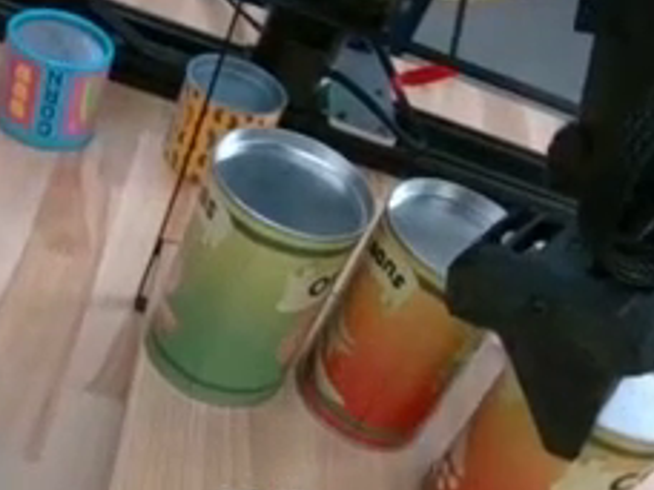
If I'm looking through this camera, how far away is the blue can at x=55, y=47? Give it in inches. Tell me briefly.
Relative to the camera, the blue can at x=55, y=47 sits at a depth of 21.3 inches.
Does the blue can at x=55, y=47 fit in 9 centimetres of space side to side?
yes
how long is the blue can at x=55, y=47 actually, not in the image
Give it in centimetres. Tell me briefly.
At full length, the blue can at x=55, y=47 measures close to 8.1 centimetres.
